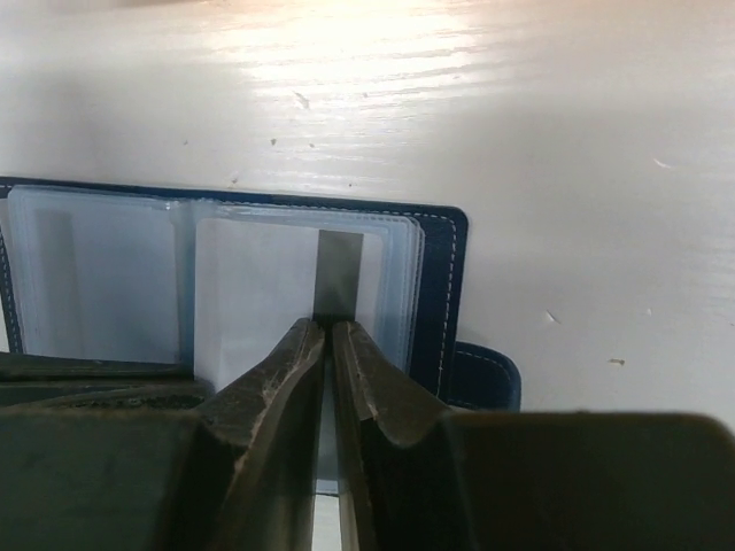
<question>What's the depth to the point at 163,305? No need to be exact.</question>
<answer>16 centimetres.</answer>
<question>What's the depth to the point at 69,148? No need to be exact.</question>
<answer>15 centimetres.</answer>
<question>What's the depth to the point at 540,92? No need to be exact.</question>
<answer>13 centimetres.</answer>
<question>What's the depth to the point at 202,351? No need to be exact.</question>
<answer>16 centimetres.</answer>
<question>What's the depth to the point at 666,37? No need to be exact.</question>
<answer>12 centimetres.</answer>
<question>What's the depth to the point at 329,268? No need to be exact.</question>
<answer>15 centimetres.</answer>
